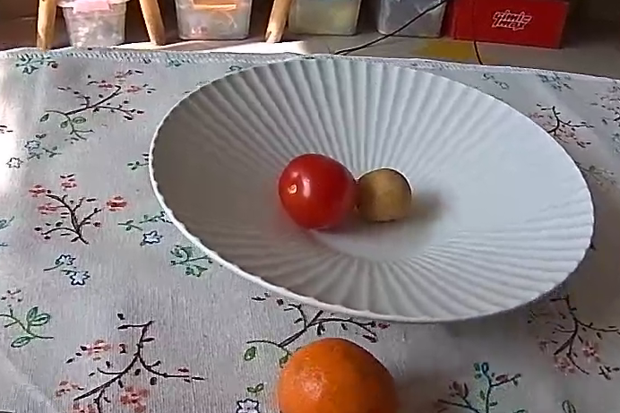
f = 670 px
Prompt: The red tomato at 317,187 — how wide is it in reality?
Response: 3.6 cm

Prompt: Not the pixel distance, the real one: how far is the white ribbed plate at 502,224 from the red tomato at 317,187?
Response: 9.2 cm

